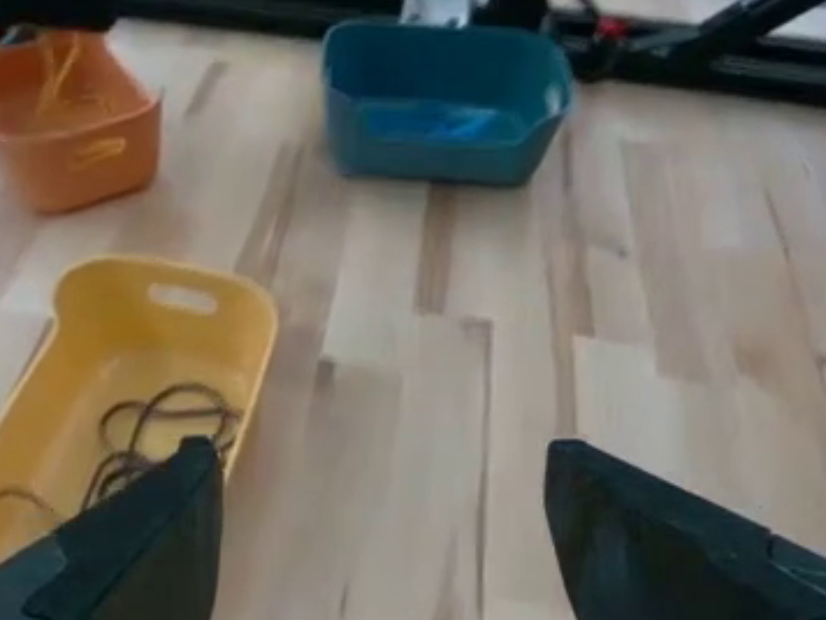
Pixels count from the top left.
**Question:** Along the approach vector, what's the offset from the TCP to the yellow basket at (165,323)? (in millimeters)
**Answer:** 247 mm

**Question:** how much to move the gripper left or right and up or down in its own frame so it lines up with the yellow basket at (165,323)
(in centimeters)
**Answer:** left 9 cm, down 6 cm

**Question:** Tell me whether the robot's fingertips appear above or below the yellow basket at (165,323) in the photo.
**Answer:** below

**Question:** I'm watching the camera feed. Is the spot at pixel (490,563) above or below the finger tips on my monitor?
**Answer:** below

